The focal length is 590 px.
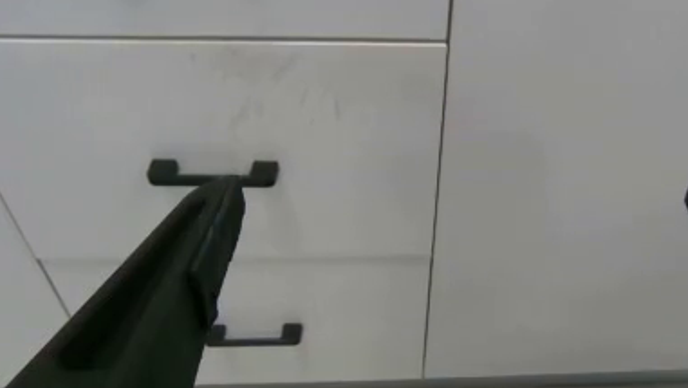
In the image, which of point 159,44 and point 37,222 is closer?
point 159,44

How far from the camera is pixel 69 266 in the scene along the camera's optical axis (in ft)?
1.968

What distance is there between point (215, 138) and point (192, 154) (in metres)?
0.027

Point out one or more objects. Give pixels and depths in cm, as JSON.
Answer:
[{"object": "drawers", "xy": [197, 110], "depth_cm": 47.9}]

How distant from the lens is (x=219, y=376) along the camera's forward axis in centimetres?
69.0

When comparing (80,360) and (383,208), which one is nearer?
(80,360)

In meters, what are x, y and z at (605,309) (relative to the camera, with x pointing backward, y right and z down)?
(-0.595, 0.278, 0.123)

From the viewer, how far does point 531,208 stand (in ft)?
1.691

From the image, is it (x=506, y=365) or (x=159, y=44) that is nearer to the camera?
(x=159, y=44)

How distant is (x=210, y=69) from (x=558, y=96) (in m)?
0.262

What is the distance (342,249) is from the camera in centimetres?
55.7

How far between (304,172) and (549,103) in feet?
0.679

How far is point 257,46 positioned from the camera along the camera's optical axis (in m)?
0.441

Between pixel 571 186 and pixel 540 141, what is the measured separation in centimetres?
5.8

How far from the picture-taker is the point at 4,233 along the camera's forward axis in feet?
1.906

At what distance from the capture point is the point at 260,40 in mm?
441

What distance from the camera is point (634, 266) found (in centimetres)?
55.4

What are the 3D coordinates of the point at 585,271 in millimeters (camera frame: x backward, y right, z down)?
(-561, 240, 77)
